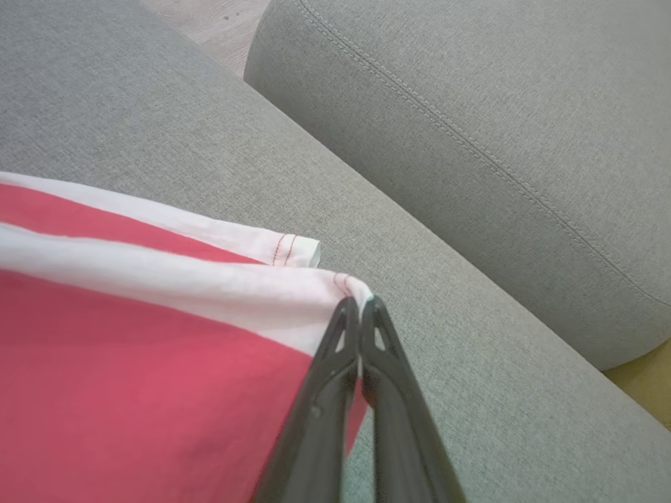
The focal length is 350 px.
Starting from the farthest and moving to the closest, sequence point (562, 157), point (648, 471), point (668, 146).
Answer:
1. point (668, 146)
2. point (562, 157)
3. point (648, 471)

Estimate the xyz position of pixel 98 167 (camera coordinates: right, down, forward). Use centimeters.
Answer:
(-11.2, -3.9, 16.9)

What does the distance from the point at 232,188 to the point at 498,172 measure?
243 millimetres

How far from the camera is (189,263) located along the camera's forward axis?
136mm

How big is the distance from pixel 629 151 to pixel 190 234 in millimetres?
412

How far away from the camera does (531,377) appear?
18.2 cm

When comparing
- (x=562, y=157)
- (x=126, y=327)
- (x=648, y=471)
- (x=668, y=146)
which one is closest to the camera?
(x=126, y=327)

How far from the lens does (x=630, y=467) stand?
0.172 m

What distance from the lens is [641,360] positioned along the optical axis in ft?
1.188

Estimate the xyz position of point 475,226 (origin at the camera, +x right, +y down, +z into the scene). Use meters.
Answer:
(0.139, -0.025, 0.337)

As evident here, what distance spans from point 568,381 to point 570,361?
1.9cm

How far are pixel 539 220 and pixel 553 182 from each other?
36 mm

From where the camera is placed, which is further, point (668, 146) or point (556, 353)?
point (668, 146)

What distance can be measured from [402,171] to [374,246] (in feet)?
0.585

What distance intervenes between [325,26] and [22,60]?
0.246 m

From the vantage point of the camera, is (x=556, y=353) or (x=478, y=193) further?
(x=478, y=193)

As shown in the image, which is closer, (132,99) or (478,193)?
(132,99)

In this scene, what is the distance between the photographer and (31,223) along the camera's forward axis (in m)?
0.139

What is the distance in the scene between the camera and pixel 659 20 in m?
0.500

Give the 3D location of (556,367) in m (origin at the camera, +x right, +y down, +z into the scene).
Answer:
(0.132, 0.070, 0.193)

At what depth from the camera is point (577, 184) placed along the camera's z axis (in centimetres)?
30.7

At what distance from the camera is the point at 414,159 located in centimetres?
34.0

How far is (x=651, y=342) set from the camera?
327 mm
